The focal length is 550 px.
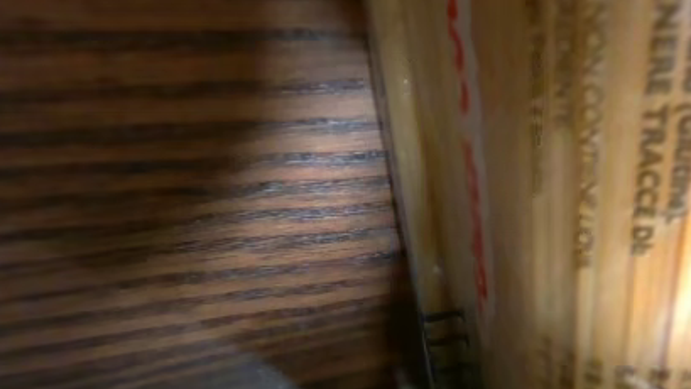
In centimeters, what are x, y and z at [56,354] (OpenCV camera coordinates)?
(-3.6, 2.0, 7.3)

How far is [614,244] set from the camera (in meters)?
0.06

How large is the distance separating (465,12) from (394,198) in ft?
0.09

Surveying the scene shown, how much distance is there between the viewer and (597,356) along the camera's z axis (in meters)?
0.07

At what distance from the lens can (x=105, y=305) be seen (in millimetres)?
72

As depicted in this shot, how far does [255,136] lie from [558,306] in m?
0.04

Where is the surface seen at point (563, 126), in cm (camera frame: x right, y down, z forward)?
(2.3, -0.7, 5.7)

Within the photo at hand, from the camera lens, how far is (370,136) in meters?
0.07

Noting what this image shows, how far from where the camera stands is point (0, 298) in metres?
0.07

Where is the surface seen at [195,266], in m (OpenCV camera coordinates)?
(-0.019, 0.009, 0.073)

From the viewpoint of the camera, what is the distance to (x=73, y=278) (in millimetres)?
70

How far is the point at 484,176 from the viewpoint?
68mm

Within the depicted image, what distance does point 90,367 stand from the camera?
7.5cm

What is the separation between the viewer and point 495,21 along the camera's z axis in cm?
5.9

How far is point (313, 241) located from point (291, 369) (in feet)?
0.07

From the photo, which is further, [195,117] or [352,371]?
[352,371]

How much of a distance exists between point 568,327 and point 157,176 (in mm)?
53

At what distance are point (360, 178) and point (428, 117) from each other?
0.01m

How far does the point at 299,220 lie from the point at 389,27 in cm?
2.7

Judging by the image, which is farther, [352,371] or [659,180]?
[352,371]
